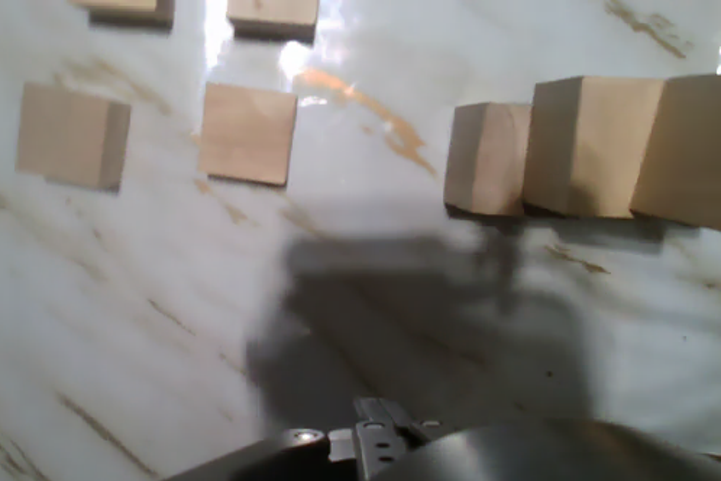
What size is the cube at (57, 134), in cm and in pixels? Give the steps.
Actual span: about 6.1 cm
Endpoints: (21, 128), (125, 147)
Span in pixels = sqrt((125 - 21)^2 + (147 - 128)^2) = 106 px
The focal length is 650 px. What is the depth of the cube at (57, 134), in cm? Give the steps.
Depth = focal length * actual span / span in pixels = 650 * 6.1 / 106 = 37.4 cm
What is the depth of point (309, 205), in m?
0.416
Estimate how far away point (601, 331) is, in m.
0.424
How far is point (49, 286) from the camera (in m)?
0.433
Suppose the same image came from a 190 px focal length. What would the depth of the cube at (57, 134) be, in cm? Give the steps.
Depth = focal length * actual span / span in pixels = 190 * 6.1 / 106 = 10.9 cm
